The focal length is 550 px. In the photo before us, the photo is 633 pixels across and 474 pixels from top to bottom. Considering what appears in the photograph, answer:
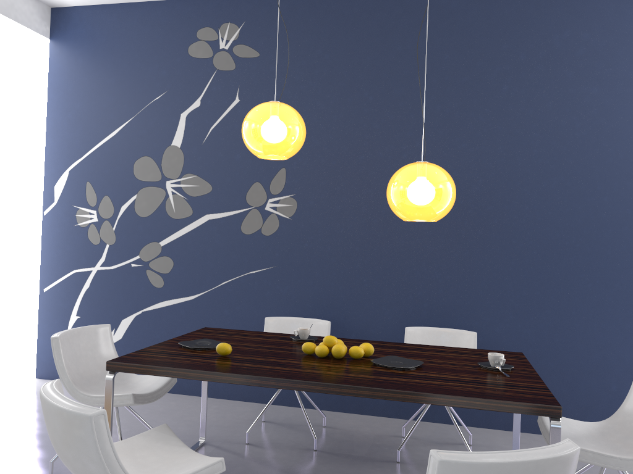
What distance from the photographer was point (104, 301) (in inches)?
197

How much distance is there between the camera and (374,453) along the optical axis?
3.64 m

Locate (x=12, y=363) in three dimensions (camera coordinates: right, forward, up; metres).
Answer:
(-2.92, 5.26, -1.21)

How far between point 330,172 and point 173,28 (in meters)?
1.95

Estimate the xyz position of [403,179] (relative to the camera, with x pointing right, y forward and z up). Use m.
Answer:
(0.44, 2.75, 0.29)

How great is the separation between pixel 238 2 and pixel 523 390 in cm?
391

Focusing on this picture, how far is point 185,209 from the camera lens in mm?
4828

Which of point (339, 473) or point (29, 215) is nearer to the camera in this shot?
point (339, 473)

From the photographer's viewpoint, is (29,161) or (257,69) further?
(29,161)

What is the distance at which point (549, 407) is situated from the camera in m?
2.19

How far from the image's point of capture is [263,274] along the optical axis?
466 cm

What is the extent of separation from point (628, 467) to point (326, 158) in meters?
2.99

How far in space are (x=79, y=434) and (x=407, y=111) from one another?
341cm

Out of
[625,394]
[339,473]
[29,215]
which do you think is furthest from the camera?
[29,215]

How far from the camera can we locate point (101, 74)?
504cm

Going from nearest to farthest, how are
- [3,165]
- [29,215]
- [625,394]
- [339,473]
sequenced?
[339,473] < [625,394] < [3,165] < [29,215]

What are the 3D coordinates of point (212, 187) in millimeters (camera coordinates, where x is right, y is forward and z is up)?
(-907, 4775, 428)

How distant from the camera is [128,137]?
4.96 m

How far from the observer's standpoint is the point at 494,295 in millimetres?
4231

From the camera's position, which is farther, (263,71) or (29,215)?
(29,215)

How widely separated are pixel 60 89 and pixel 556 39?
4324 millimetres

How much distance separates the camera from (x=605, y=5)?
13.4 feet

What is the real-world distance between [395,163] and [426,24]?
113cm
